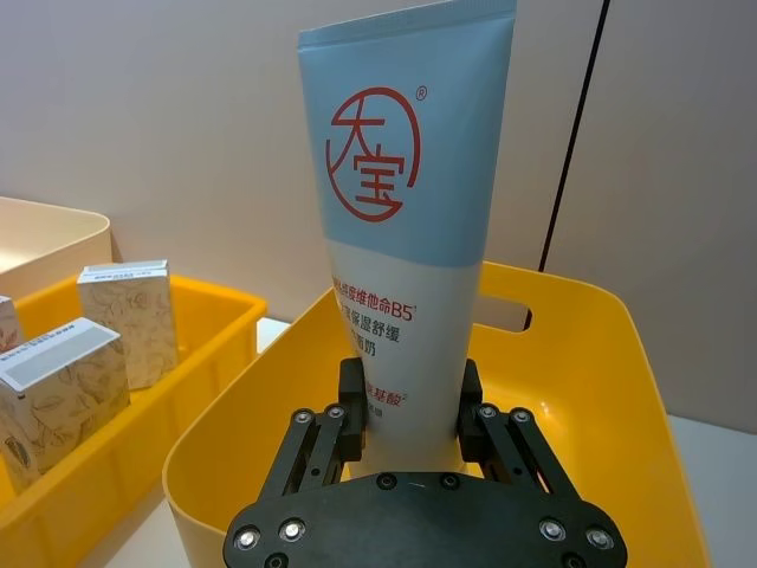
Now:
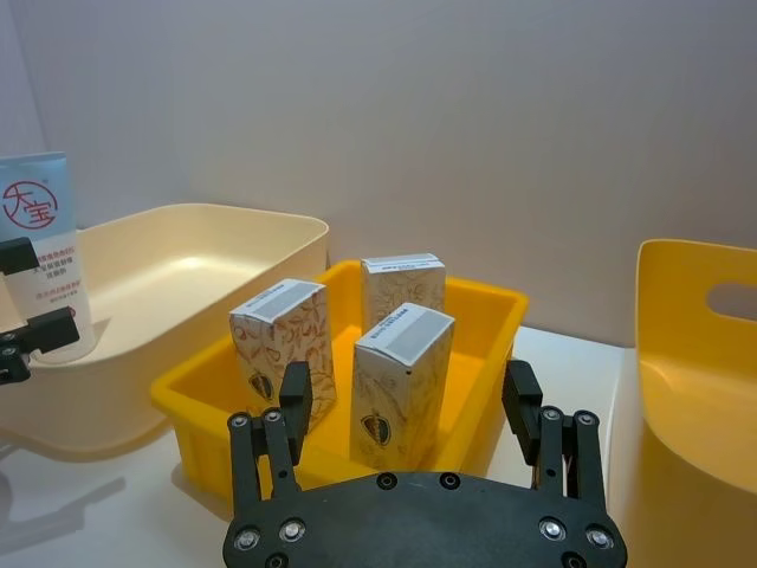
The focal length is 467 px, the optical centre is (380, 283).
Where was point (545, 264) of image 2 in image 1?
[315, 267]
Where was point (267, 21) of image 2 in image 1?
out of view
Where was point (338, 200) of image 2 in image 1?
[121, 196]
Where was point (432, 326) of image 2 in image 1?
[84, 344]
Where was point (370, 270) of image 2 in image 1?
[81, 280]
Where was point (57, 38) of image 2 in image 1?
out of view
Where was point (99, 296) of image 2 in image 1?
out of view
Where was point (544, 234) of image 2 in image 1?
[310, 238]
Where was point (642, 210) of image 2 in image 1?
hidden
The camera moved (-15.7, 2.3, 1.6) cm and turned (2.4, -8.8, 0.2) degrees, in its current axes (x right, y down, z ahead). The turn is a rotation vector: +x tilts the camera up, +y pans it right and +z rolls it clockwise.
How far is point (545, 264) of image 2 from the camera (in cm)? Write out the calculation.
Same point in image 1: (315, 267)
Lens distortion: small
With the camera's turn undone = (315, 267) rotated by (-2.4, 8.8, -0.2) degrees = (387, 287)
Shift in x = 387 − 545 = -158 px
Pixels from centre = 387 − 380 = 7 px
Depth = (focal length × move right − pixels from centre × move ahead) ÷ shift = (467 × (-15.7) − 7 × 1.6) ÷ (-158) = (-7331.9 − 11.2) ÷ (-158) = -7343.1 ÷ (-158) = 46.5 cm
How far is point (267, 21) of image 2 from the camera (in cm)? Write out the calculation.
Same point in image 1: out of view, so can't triangulate
Estimated depth ≈ 48.6 cm
